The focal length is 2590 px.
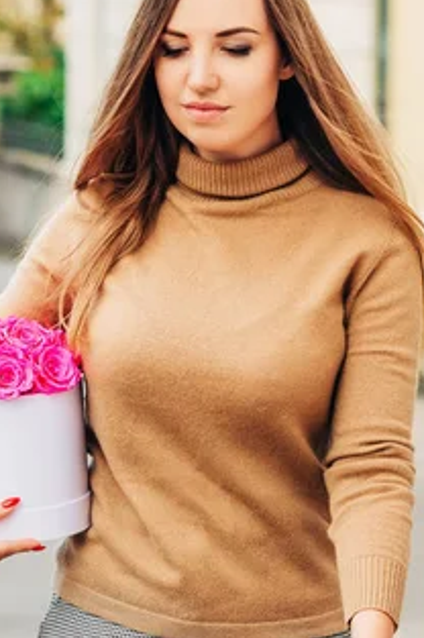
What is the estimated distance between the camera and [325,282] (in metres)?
3.20

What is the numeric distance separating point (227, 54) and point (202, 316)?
33 centimetres

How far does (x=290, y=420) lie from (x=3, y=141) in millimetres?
26303

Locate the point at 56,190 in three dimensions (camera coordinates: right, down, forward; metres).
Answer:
(-1.47, -1.21, 24.45)

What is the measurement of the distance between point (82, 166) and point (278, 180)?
27cm

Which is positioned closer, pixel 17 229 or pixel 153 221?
pixel 153 221

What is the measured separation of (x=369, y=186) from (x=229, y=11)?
30cm

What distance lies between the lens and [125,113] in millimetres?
3316

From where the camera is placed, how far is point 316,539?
3.23m

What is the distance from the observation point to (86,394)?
10.8ft

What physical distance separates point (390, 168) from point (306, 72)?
18 centimetres

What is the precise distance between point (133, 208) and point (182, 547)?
45cm

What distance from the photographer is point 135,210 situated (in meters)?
3.31

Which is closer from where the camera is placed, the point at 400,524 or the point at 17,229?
the point at 400,524

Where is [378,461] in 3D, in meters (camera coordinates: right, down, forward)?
(0.20, 0.17, 3.14)

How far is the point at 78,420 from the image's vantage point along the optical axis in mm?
3275

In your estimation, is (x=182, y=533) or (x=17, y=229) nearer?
(x=182, y=533)

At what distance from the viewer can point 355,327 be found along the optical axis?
3.21 m

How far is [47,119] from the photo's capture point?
2752cm

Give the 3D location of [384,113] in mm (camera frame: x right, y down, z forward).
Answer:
(1072, -1282, 16067)

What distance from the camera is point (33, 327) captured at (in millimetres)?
3237
